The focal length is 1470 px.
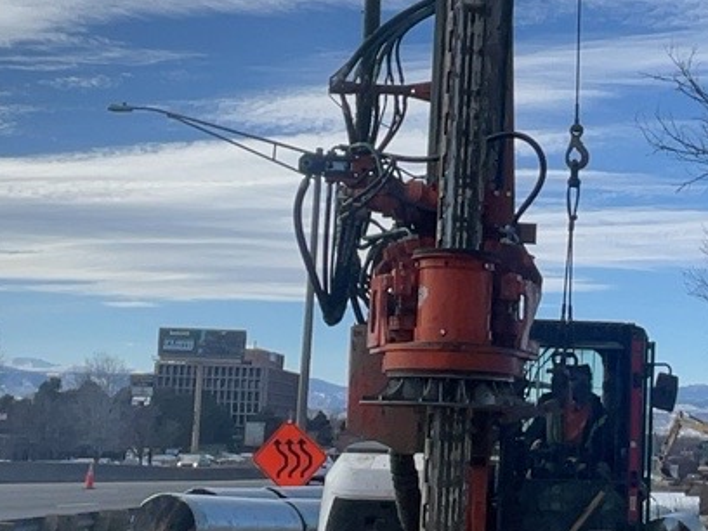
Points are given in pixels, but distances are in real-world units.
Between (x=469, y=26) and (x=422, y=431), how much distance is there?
2138mm

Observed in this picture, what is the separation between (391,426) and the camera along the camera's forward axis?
25.3 feet

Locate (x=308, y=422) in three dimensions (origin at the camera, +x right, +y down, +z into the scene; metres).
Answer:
(-0.91, 3.31, 31.42)

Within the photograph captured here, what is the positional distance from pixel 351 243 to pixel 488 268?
109cm

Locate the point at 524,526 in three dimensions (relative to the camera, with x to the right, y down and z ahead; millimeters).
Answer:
(1072, 1635, 9133)

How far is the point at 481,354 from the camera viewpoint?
24.0ft

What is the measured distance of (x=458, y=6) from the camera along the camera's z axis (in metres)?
7.79

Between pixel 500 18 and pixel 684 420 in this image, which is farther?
pixel 684 420

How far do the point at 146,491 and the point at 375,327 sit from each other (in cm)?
4044

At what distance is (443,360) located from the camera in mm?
7301

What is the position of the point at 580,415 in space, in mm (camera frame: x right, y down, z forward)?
(1550, 1029, 9950)

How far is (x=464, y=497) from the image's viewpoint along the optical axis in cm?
761

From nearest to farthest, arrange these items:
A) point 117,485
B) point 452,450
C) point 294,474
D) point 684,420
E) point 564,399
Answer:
point 452,450 → point 564,399 → point 294,474 → point 684,420 → point 117,485

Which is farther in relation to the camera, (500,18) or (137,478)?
(137,478)

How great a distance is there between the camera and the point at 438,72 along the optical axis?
7.85 meters

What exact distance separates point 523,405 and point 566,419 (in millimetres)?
2271

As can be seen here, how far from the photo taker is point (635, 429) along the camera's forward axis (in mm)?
10283

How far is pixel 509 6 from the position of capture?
26.3 ft

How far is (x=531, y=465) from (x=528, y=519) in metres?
0.68

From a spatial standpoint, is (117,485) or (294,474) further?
(117,485)

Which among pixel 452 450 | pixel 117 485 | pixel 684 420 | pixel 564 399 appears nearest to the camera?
pixel 452 450

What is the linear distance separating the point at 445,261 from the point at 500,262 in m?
0.43

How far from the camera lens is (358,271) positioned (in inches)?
333
